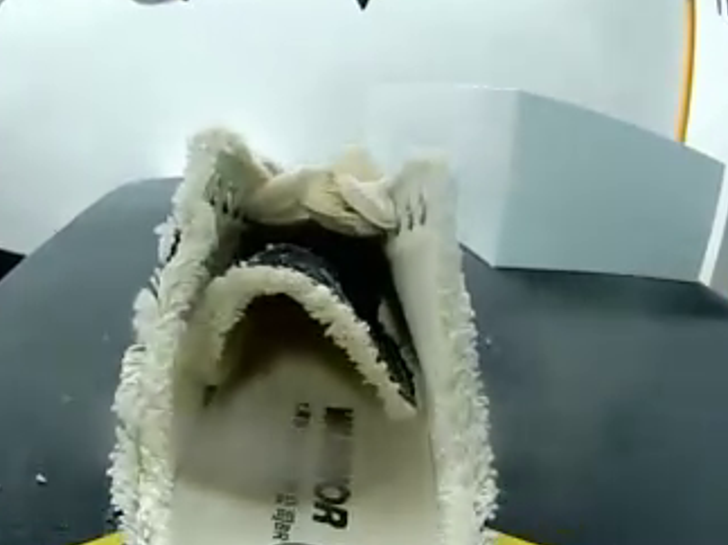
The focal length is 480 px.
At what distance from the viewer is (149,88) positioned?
120.4 cm

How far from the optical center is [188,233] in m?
0.10

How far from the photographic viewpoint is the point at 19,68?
109.0cm

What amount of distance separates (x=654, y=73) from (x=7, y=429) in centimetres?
155.7

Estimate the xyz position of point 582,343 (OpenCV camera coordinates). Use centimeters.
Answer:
(12.9, 3.6, 25.8)

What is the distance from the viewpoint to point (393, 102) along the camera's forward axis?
566 millimetres

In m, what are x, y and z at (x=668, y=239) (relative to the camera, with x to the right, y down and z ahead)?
(0.301, -0.048, 0.404)

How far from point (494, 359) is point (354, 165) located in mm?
115

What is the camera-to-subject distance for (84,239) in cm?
36.8

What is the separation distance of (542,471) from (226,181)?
143 millimetres

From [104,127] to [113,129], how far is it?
3.2 centimetres

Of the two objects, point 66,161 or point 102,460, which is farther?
point 66,161

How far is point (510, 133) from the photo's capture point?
13.16 inches

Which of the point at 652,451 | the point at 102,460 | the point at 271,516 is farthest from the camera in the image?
the point at 652,451

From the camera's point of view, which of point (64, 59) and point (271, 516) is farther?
point (64, 59)

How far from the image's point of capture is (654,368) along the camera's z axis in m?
0.24

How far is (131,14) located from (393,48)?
0.73 meters

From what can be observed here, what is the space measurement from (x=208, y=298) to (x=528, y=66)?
1.32 meters

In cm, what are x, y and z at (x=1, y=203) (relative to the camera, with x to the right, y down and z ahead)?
(-118.0, -29.9, 124.8)

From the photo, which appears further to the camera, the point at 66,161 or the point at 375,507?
the point at 66,161

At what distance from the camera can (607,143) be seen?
0.35m

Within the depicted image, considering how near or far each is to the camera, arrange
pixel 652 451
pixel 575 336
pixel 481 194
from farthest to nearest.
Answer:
pixel 481 194, pixel 575 336, pixel 652 451

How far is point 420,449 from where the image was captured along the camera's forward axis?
107 millimetres
